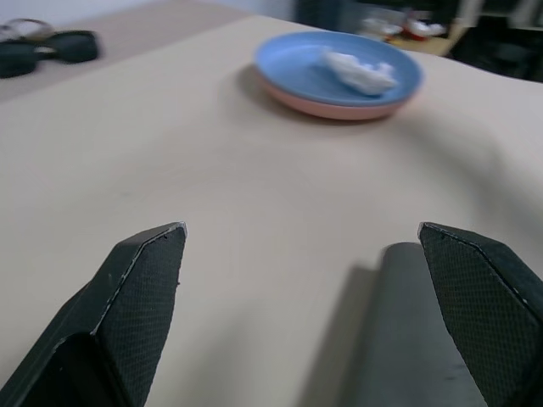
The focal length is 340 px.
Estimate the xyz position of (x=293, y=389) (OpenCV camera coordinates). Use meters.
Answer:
(0.011, 0.090, 0.160)

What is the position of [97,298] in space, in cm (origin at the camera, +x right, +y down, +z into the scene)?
(-3.2, 1.7, 6.1)

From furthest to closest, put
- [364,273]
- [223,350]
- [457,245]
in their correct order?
[364,273] → [223,350] → [457,245]

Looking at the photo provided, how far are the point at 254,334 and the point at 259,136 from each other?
0.646 feet

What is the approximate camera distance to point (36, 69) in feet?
1.393

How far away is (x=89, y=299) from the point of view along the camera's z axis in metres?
0.061

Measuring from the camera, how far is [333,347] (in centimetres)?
17.8

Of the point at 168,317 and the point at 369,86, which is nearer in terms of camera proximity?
the point at 168,317

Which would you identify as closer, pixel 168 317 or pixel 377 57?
pixel 168 317

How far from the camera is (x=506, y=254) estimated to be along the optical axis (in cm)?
7.1

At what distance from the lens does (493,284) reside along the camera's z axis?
0.068 m

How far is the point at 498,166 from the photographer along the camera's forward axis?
30.8cm

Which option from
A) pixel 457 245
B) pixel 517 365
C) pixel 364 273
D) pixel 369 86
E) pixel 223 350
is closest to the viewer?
pixel 517 365

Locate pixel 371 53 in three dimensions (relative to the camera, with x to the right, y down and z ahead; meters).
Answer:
(0.132, -0.199, 0.438)

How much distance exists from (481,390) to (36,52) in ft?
1.811

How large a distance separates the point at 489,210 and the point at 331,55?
24.4 centimetres

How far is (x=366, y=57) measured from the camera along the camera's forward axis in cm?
43.8

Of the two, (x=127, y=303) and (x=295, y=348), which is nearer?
(x=127, y=303)

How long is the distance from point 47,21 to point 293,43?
401 millimetres

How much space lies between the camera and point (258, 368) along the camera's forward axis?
0.537 ft

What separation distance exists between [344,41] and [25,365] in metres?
0.490

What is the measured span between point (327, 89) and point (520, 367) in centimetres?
36.4

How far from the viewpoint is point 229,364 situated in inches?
6.27
